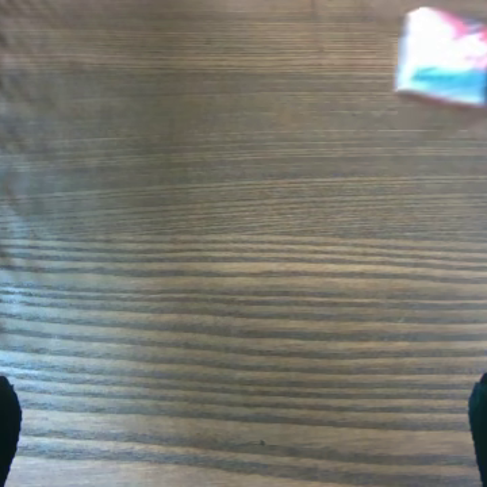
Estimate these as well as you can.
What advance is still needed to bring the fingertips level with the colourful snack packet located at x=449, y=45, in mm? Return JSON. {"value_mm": 267}
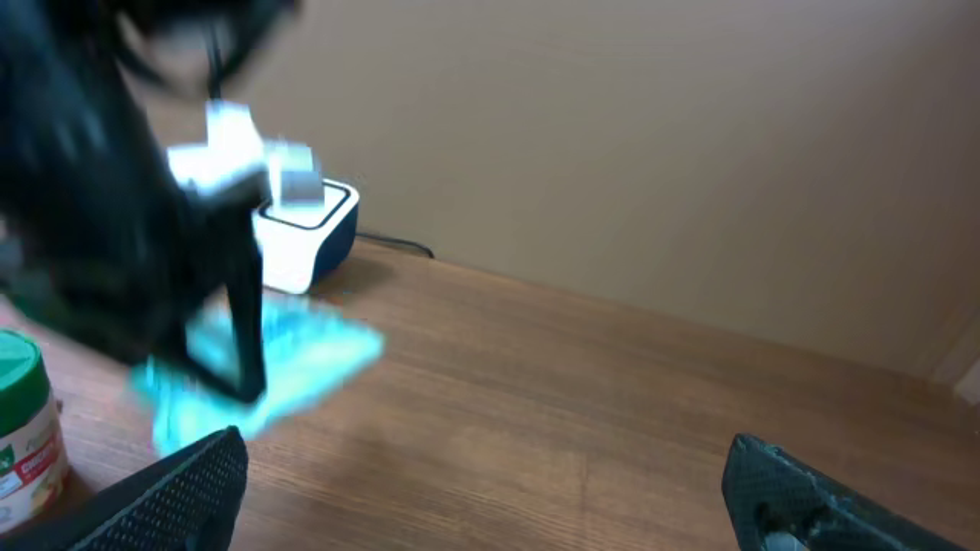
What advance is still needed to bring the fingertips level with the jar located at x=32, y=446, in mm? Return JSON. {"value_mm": 111}
